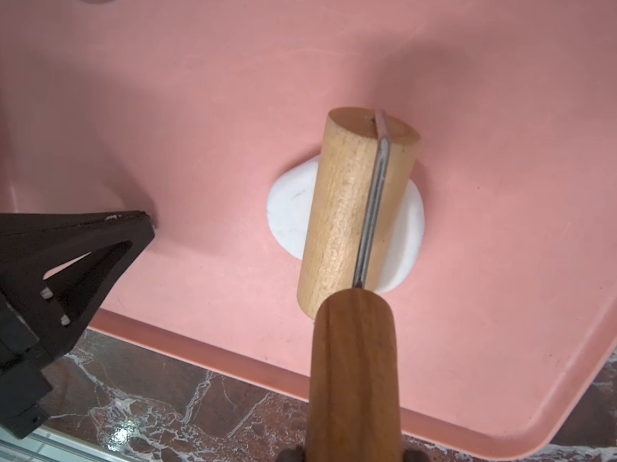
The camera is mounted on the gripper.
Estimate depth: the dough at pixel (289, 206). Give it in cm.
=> 20 centimeters
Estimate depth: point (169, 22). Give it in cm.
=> 19 centimeters
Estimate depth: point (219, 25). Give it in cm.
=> 19 centimeters
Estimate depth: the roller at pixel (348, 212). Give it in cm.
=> 15 centimeters
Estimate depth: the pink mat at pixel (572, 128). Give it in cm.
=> 16 centimeters
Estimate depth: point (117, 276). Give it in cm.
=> 23 centimeters
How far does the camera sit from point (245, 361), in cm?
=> 26 centimeters
